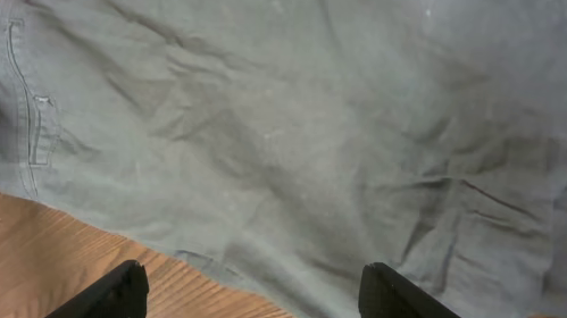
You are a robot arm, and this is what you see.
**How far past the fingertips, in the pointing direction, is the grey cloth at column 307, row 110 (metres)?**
0.185

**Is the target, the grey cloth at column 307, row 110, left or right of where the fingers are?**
right

